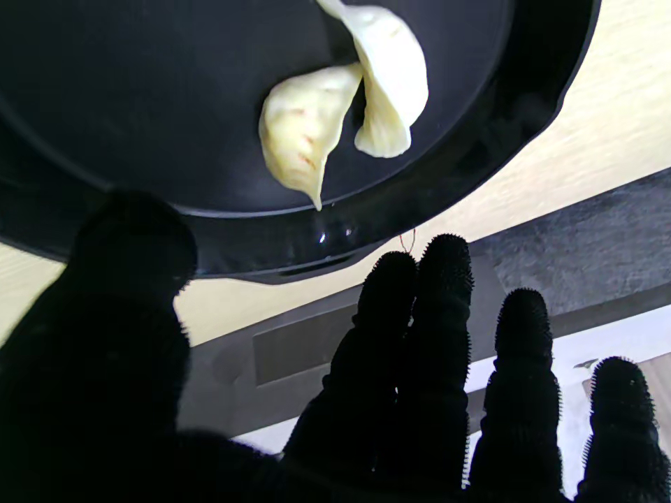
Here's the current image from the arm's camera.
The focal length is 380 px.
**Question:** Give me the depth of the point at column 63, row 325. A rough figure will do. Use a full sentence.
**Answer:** In this image, the depth of the point at column 63, row 325 is roughly 2 in.

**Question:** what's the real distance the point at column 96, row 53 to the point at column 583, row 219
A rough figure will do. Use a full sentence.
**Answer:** The real-world distance between the point at column 96, row 53 and the point at column 583, row 219 is approximately 19 in.

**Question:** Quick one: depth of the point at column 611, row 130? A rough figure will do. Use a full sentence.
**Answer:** The z-distance from the camera to the point at column 611, row 130 is 11 in.

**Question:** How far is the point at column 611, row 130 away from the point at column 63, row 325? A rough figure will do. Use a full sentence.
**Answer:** The distance separating the point at column 611, row 130 and the point at column 63, row 325 is roughly 14 in.

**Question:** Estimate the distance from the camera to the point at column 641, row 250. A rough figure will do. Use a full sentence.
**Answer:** In this image, the depth of the point at column 641, row 250 is roughly 16 in.

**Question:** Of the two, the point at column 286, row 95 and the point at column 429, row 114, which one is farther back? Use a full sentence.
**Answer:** Given the point at column 286, row 95 and the point at column 429, row 114, the farther one from the lens is the point at column 429, row 114.

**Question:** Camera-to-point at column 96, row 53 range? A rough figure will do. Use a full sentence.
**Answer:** The distance from the camera to the point at column 96, row 53 is 5 in.

